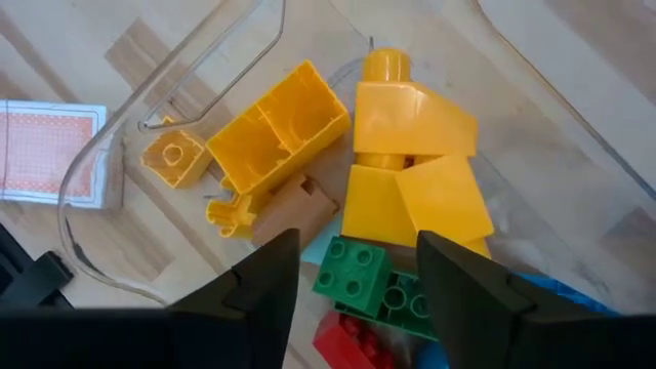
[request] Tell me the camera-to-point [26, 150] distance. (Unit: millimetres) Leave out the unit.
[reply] 218
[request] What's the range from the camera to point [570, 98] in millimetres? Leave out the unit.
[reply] 197
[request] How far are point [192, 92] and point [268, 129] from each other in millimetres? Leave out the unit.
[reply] 85
